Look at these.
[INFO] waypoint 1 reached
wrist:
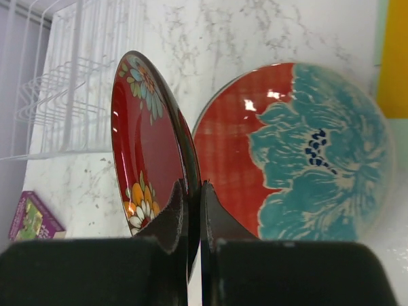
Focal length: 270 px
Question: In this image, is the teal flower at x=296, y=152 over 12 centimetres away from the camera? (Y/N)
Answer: Y

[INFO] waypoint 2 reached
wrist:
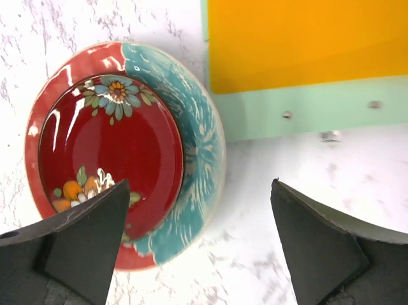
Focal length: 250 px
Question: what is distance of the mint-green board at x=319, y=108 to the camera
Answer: About 22.2 centimetres

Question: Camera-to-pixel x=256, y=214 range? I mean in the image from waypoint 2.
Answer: About 24.9 centimetres

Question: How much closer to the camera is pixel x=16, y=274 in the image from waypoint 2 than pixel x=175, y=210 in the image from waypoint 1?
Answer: 4.1 centimetres

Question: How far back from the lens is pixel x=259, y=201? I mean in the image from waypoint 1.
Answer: About 29.6 centimetres

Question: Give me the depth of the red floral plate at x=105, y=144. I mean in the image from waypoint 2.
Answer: About 24.4 centimetres

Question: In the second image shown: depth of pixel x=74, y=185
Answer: About 25.3 centimetres

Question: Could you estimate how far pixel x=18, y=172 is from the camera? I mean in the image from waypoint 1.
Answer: About 74.4 centimetres

